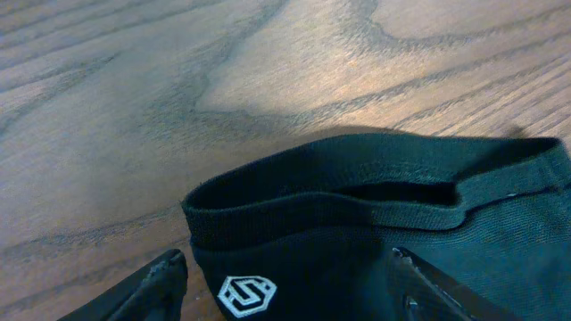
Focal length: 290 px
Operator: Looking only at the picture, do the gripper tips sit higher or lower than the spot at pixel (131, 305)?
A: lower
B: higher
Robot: B
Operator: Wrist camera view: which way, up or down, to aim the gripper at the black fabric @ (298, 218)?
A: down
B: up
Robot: B
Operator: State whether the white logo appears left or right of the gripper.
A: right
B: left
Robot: B
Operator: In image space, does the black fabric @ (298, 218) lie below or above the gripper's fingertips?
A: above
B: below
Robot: A
